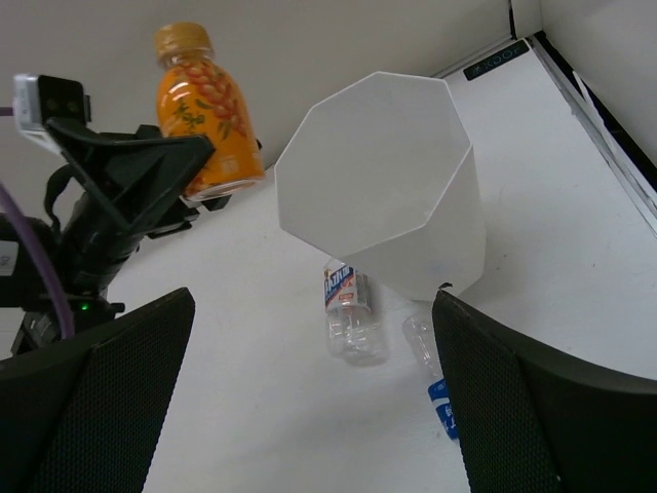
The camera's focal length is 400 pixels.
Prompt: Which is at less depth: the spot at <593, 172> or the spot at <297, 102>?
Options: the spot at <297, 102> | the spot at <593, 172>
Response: the spot at <593, 172>

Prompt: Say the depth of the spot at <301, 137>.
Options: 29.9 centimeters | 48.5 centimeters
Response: 48.5 centimeters

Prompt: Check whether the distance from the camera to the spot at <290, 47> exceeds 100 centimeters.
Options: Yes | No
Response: No

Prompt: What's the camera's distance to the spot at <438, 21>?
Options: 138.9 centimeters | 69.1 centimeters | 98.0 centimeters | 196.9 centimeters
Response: 69.1 centimeters

